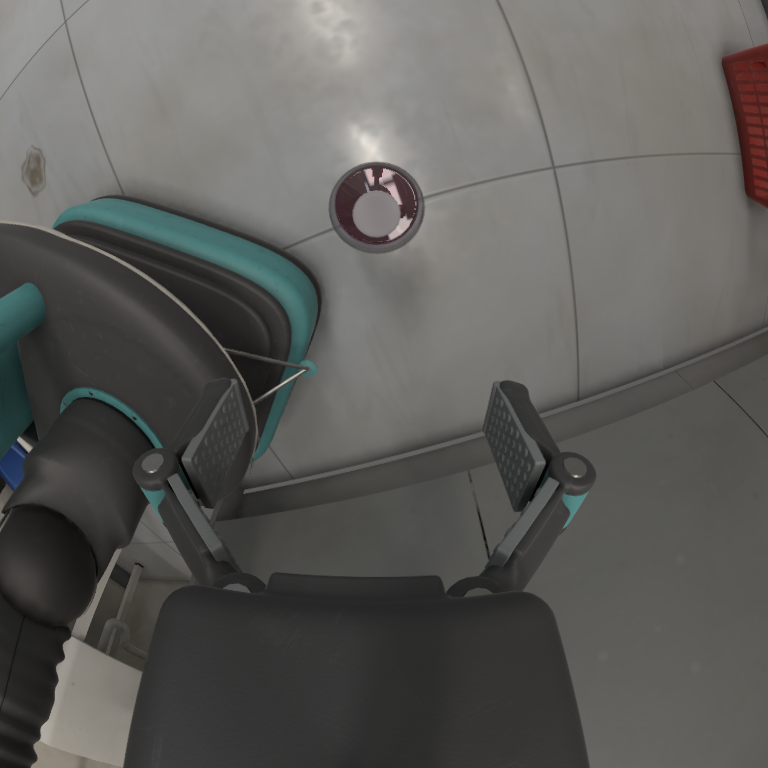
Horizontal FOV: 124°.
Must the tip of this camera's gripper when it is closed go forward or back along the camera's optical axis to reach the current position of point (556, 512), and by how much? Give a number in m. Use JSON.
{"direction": "back", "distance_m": 0.051}

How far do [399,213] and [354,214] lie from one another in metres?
0.04

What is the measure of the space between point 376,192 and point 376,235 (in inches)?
1.62

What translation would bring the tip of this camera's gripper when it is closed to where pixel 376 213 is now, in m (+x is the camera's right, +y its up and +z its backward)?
(0.001, 0.164, -0.164)

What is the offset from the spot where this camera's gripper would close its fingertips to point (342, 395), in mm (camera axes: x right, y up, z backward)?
(-77, -15, -583)

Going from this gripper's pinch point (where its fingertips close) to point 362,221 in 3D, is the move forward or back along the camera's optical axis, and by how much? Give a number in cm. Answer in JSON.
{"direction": "forward", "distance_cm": 16.8}

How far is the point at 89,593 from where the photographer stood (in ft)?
0.69

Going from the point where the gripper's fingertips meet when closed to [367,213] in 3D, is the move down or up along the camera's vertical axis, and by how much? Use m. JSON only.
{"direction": "up", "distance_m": 0.164}

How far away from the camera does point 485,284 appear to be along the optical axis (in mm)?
592

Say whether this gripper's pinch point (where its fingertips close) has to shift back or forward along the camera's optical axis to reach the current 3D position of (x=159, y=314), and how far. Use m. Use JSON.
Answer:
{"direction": "forward", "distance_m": 0.141}

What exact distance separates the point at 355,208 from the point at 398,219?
0.134 feet

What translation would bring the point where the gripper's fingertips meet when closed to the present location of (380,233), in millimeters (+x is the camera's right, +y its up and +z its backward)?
(4, 148, -175)

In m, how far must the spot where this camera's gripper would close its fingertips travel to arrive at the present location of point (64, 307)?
0.34

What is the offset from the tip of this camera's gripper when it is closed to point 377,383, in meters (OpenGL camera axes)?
(-0.005, 0.009, -0.568)

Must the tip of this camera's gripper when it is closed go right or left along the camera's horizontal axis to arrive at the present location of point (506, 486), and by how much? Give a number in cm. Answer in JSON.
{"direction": "right", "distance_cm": 5.0}

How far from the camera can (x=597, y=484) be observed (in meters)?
0.50

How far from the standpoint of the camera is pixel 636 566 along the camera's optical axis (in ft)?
1.20

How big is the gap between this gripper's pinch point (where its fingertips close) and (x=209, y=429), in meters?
0.06

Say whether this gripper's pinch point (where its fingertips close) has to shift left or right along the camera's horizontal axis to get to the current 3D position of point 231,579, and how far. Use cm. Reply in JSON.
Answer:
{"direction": "left", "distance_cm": 2.4}

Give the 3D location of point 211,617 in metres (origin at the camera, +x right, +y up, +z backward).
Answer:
(-0.027, -0.037, -0.044)
